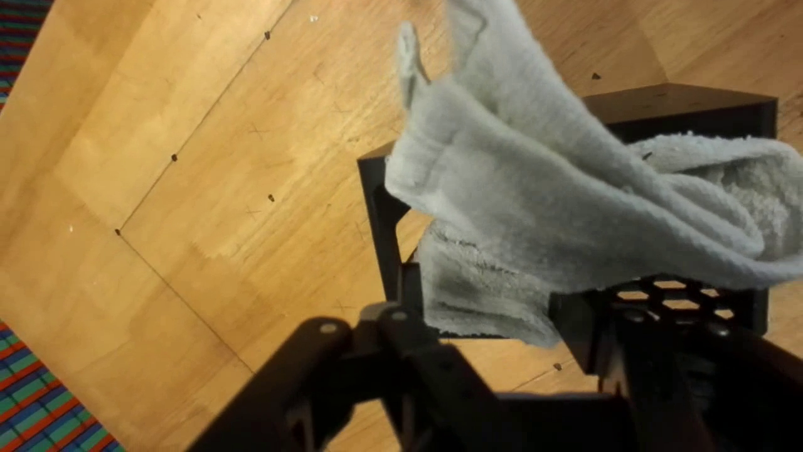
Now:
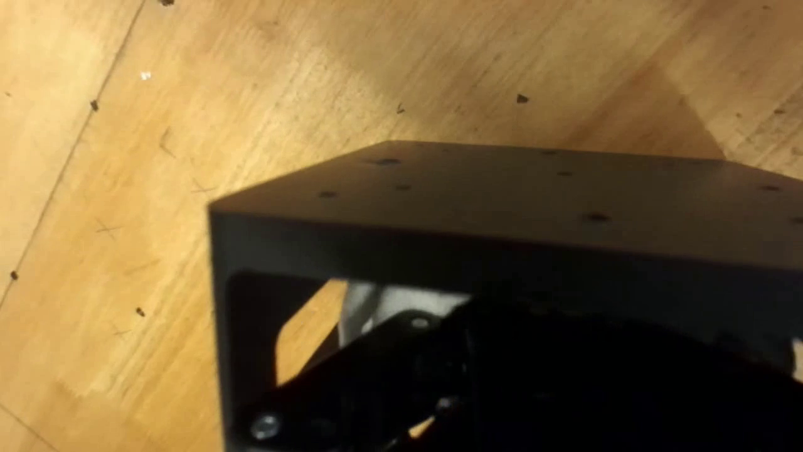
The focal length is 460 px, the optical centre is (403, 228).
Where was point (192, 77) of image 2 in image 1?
[349, 25]
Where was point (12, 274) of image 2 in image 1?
[173, 156]
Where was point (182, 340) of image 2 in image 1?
[300, 224]
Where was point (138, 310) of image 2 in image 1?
[269, 196]
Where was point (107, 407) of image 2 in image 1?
[229, 268]
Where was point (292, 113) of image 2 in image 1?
[421, 63]
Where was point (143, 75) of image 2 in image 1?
[311, 18]
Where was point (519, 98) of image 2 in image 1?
[594, 75]
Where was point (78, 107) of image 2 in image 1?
[254, 34]
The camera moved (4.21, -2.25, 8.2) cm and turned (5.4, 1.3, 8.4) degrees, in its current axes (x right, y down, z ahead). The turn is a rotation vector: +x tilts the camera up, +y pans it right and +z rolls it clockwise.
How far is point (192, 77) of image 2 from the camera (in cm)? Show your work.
Same point in image 1: (349, 25)
Lens distortion: small
Without the rotation = (349, 25) rotated by (-5.4, -1.3, -8.4) degrees = (315, 84)
Parallax in x = 315 - 192 = 123 px
Pixels from centre = 315 - 403 = -88 px
Depth = (focal length * move right - pixels from centre * move ahead) / parallax = (460 * 4.21 - (-88) * 8.2) / 123 = (1936.6 - (-721.6)) / 123 = 2658.2 / 123 = 21.6 cm
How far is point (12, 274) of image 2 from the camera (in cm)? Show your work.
Same point in image 1: (173, 156)
Lens distortion: small
Without the rotation = (173, 156) rotated by (-5.4, -1.3, -8.4) degrees = (156, 234)
Parallax in x = 156 - 12 = 144 px
Pixels from centre = 156 - 403 = -247 px
Depth = (focal length * move right - pixels from centre * move ahead) / parallax = (460 * 4.21 - (-247) * 8.2) / 144 = (1936.6 - (-2025.4)) / 144 = 3962 / 144 = 27.5 cm
